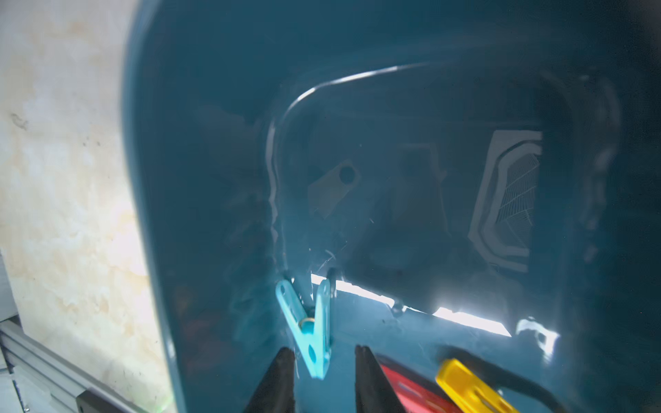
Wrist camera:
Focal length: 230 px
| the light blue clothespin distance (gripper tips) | 0.04 m. |
